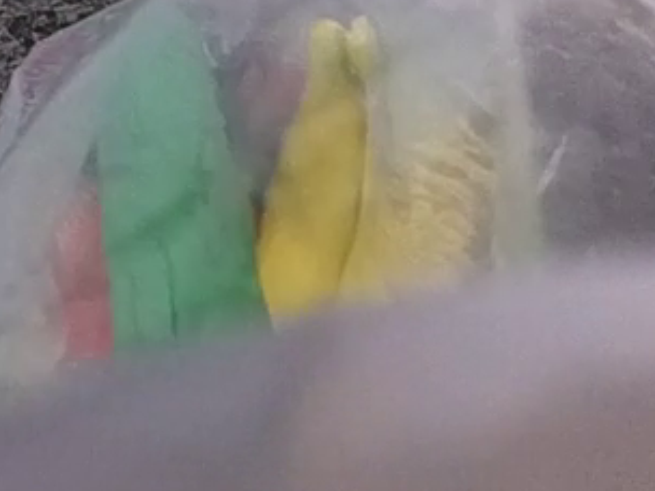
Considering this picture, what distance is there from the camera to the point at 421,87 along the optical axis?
31.8cm

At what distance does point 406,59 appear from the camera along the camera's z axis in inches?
12.74

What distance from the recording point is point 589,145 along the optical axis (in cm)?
31.4

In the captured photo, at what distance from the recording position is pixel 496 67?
32.5 cm

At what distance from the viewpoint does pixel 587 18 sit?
1.104 ft

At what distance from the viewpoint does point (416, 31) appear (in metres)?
0.330

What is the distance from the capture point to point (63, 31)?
13.91 inches

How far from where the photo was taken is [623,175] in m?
0.308

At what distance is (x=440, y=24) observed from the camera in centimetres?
33.3
